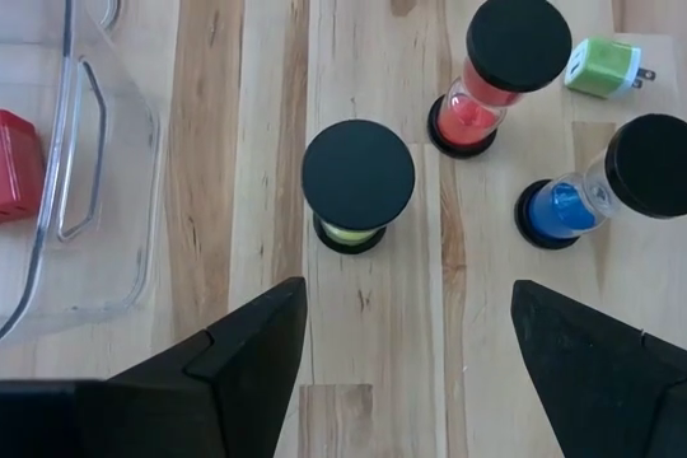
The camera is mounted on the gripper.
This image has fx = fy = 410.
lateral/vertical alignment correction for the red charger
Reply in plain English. The horizontal and vertical correction to target the red charger is 8.4 inches to the left and 0.7 inches up.
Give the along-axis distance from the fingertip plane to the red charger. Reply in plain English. Looking down the gripper's axis, the fingertips are behind the red charger by 5.0 inches.
